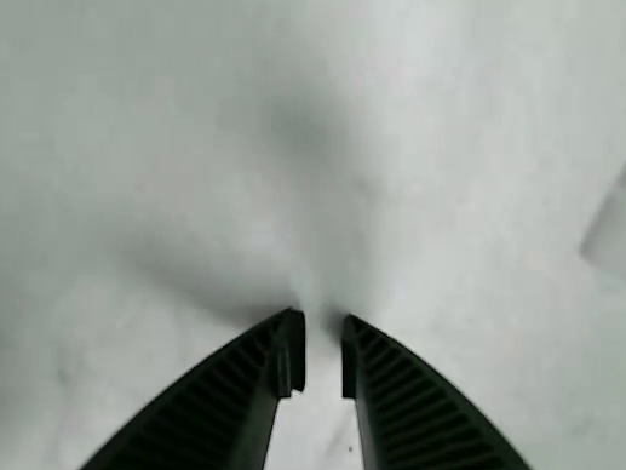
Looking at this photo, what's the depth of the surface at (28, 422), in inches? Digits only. 6.0
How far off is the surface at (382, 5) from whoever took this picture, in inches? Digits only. 5.0
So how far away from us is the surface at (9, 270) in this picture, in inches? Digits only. 5.5
